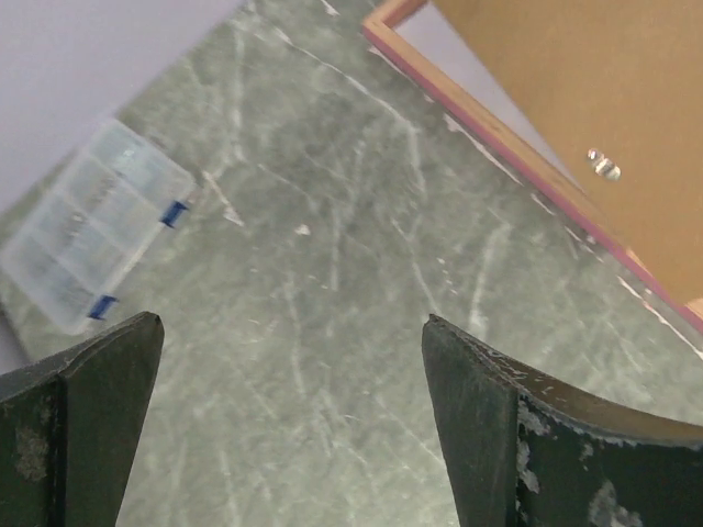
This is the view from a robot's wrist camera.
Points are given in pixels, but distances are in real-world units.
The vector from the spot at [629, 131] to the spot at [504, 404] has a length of 24.6 cm.
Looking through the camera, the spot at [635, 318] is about 41.0 cm away.
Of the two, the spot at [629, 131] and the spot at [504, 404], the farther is the spot at [629, 131].
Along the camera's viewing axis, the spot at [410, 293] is 44.2 cm out.
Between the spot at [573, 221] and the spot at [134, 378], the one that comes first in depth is the spot at [134, 378].
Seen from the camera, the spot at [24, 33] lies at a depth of 41.3 cm.
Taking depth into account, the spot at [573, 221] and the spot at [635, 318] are 9.5 cm apart.
